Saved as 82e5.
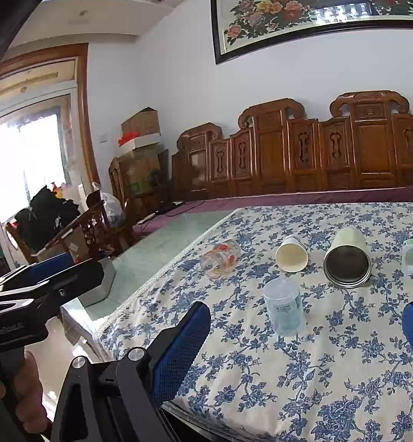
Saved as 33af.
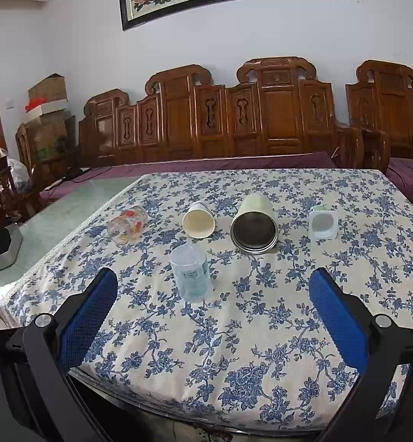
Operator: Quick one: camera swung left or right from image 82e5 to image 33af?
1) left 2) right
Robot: 2
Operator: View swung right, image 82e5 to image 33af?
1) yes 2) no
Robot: 1
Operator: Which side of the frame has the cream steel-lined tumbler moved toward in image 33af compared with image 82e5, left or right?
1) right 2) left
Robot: 2
